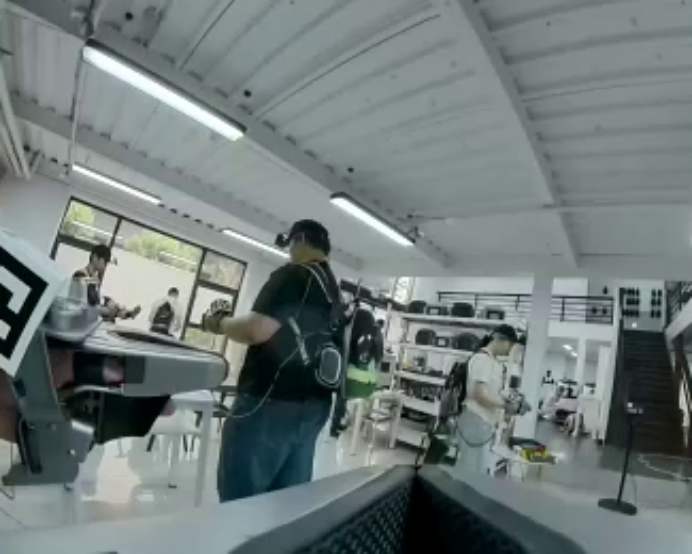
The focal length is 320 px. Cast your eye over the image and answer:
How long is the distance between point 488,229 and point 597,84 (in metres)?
2.324

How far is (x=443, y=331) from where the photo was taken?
4305 mm

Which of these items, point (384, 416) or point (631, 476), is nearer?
point (631, 476)

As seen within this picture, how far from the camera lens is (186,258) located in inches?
238.98

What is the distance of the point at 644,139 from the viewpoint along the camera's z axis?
4.983ft

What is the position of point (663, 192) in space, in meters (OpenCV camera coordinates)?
(2.551, -0.786, 1.843)

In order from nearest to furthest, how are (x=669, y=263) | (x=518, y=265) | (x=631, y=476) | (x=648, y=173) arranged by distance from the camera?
(x=648, y=173), (x=631, y=476), (x=669, y=263), (x=518, y=265)

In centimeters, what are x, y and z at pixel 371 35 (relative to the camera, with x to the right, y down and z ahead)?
(8.9, -139.7, 165.9)

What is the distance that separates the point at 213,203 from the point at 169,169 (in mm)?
751

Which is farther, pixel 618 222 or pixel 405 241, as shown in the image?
pixel 405 241

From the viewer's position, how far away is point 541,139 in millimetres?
1968

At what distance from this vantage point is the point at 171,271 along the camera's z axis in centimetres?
597.4

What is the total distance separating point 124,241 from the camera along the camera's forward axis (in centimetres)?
559.8

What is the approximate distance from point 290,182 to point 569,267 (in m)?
3.650

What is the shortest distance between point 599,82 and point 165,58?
2.944m

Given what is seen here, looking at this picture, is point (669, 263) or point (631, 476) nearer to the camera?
point (631, 476)

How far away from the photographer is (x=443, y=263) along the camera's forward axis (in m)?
4.794

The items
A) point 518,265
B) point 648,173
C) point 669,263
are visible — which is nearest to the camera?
point 648,173

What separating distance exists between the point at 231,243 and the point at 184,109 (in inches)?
172.32

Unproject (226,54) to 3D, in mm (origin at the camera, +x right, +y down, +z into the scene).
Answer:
(-881, -1540, 2053)

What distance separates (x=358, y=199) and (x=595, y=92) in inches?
100.72

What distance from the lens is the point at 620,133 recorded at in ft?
5.191

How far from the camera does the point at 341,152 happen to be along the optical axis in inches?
116.56
